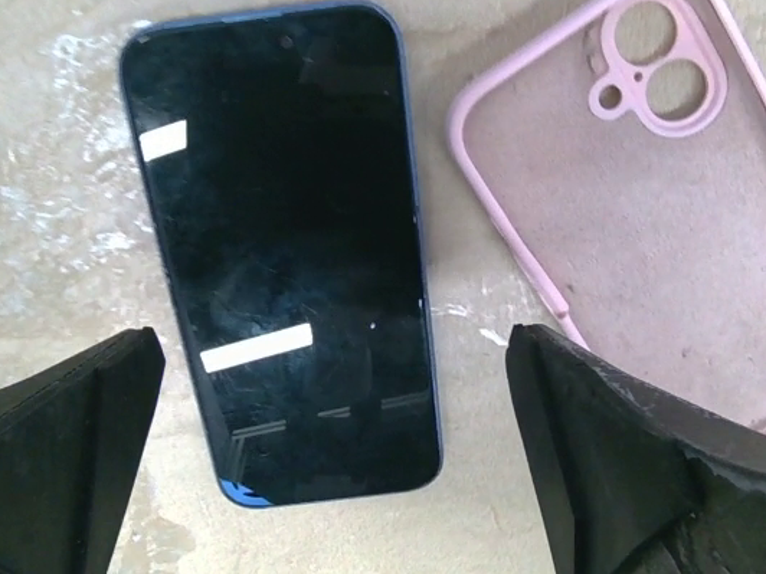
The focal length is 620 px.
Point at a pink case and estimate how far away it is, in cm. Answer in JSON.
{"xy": [658, 217], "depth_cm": 17.5}
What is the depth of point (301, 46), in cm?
15.5
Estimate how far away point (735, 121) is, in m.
0.167
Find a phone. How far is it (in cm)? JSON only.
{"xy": [264, 91], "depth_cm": 15.8}
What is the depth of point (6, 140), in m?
0.164
